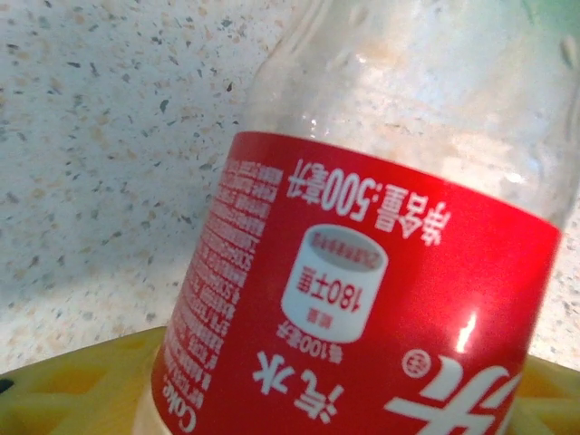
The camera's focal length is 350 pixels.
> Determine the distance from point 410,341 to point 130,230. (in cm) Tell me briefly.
Looks like 10.2 cm.
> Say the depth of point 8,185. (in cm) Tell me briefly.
Somewhere near 11.5 cm.
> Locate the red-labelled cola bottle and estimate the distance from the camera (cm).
362,300, 5.3 cm
